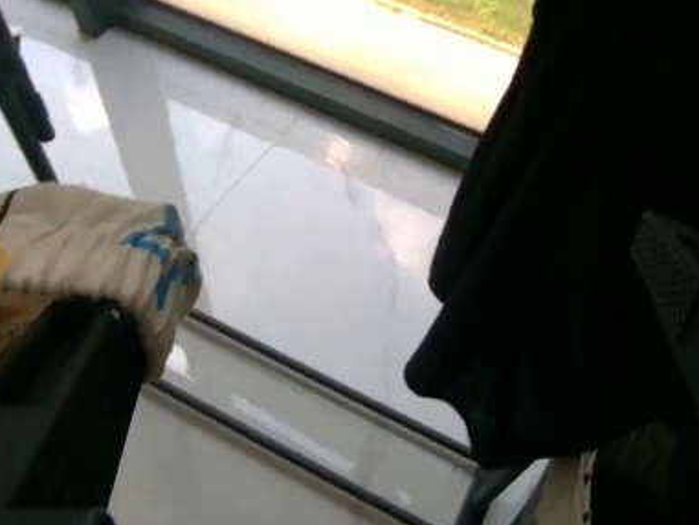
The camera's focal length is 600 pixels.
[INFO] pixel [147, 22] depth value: 47 inches.
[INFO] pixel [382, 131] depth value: 44 inches.
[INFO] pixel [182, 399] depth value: 35 inches.
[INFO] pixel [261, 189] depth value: 41 inches.
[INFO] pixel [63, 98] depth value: 45 inches.
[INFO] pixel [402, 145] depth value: 44 inches.
